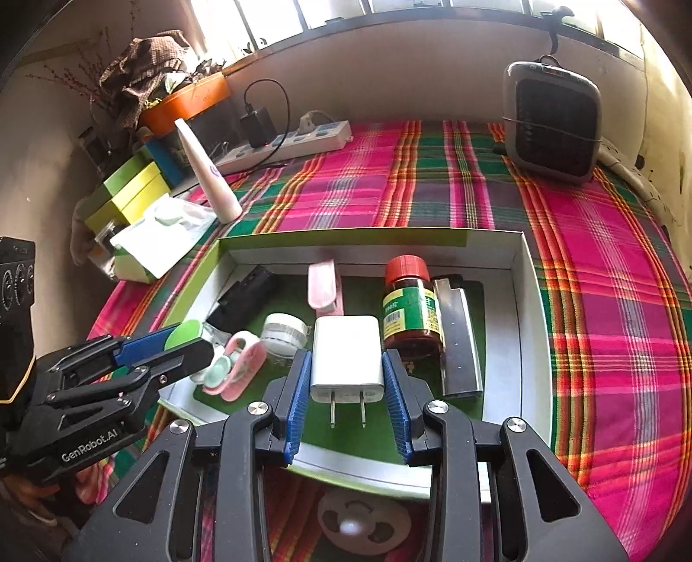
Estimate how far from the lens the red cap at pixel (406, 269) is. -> 14.9 centimetres
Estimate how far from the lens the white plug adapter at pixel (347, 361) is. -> 11.5 centimetres
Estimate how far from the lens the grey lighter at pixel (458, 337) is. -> 13.5 centimetres
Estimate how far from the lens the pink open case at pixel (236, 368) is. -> 14.8 centimetres
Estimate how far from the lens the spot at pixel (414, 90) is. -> 36.2 centimetres
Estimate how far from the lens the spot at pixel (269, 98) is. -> 47.4 centimetres
